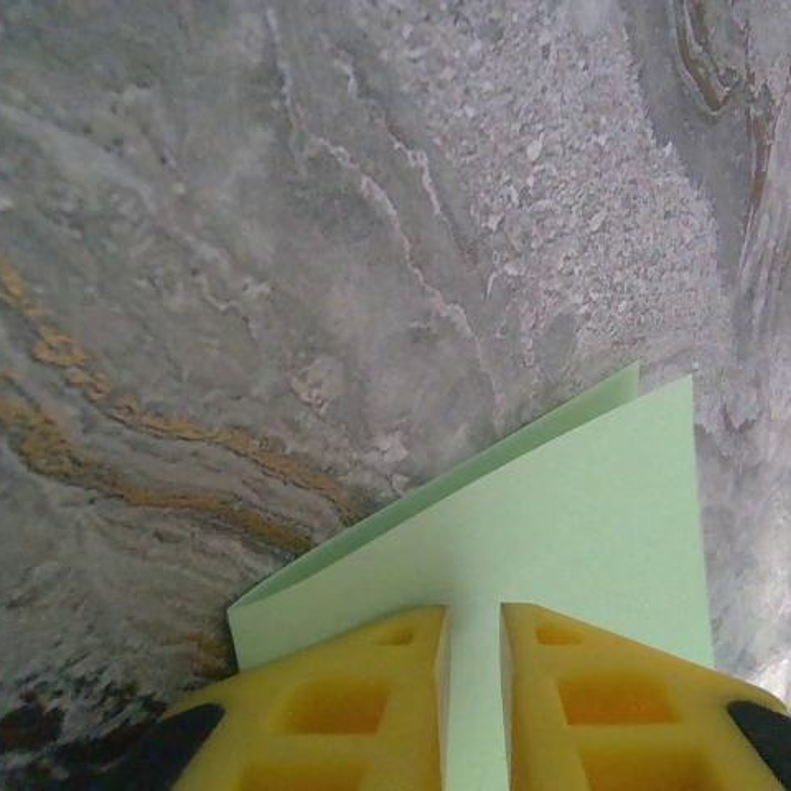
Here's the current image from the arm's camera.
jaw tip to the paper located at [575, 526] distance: 4.3 cm.
